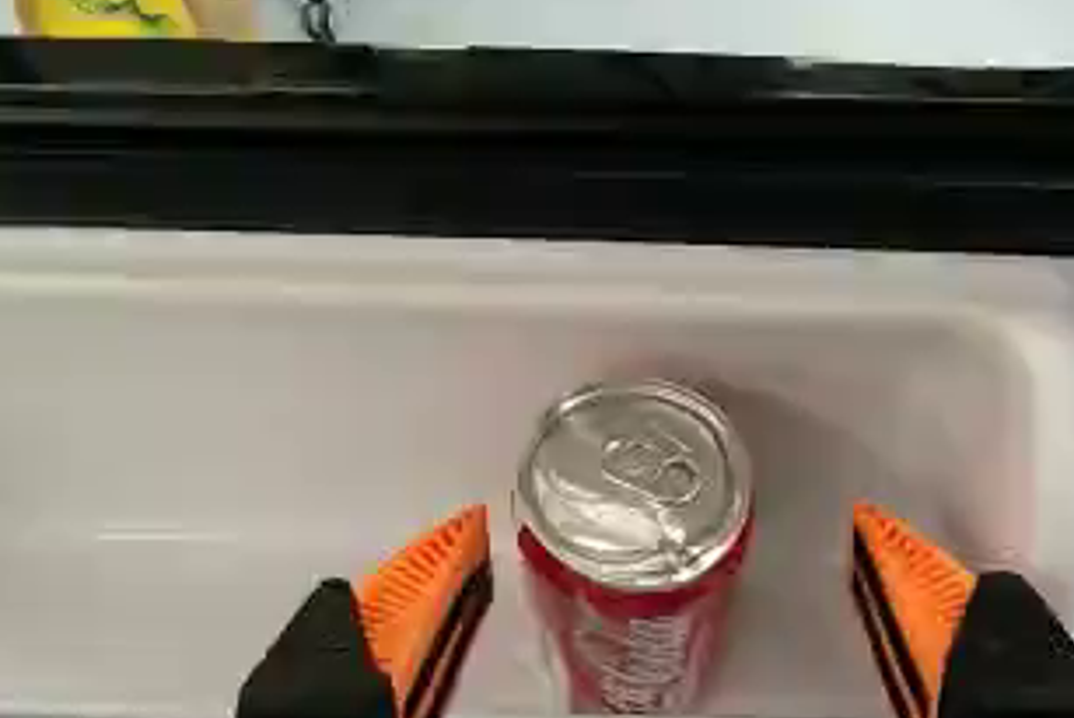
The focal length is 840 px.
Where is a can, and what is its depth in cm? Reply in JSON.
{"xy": [634, 492], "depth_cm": 18.1}
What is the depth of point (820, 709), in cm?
23.9
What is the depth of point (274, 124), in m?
0.161
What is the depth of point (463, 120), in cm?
16.0
